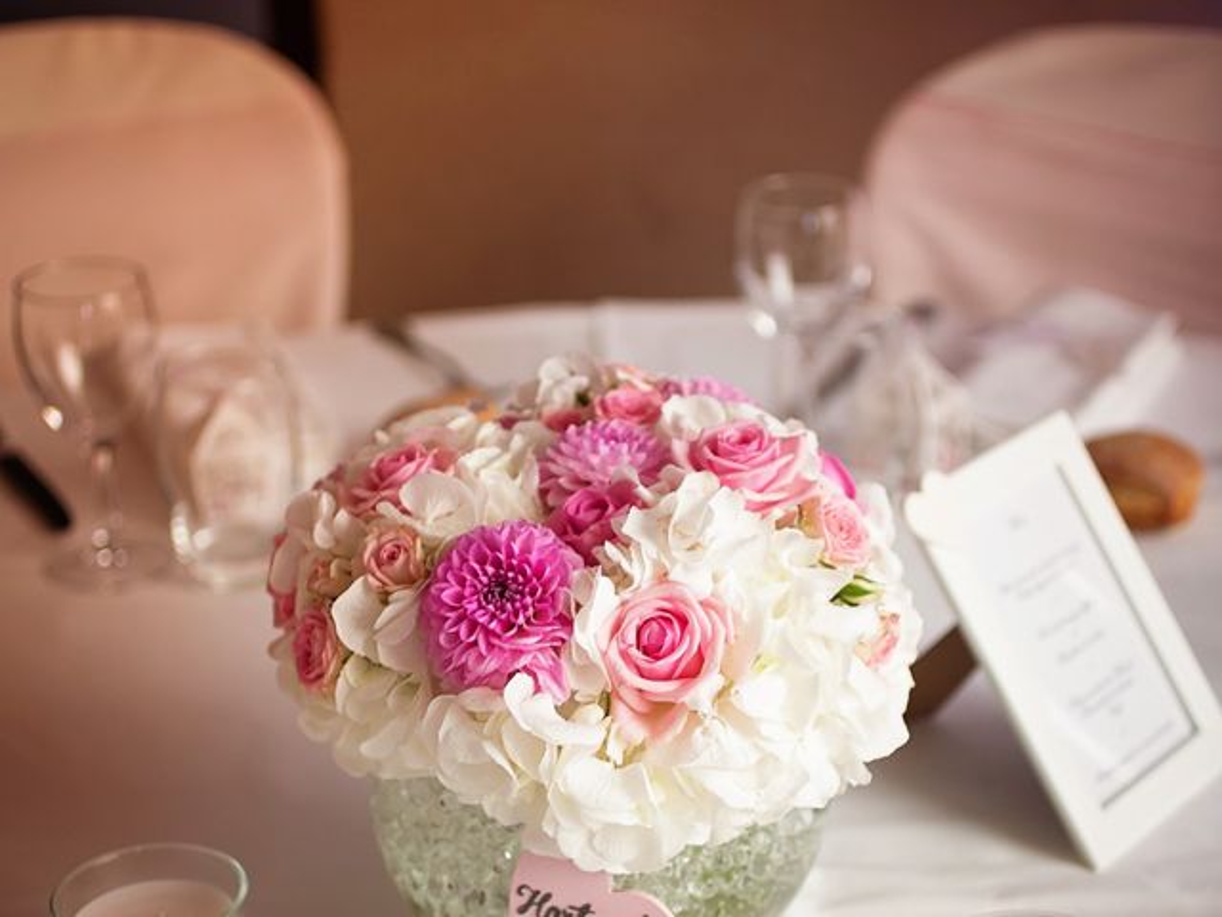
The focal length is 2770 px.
From where the camera sits, does the bread roll at [1148, 476] lie nearer than the pink dahlia at [501, 608]?
No

Measured from the camera, is the spot at pixel [974, 123] farther than the drinking glass at [90, 390]?
Yes

Going by depth from the camera, is the spot at pixel [991, 117] the nearer one relative to the spot at pixel [358, 709]?
No

need distance the drinking glass at [90, 390] to the pink dahlia at [501, 608]
About 0.47 m

Guess how far the spot at pixel [1045, 65] is from the lens.
About 2.16 m

how far away is the bread roll at [1148, 476] from the spot at pixel [1045, 65]
About 0.77 m

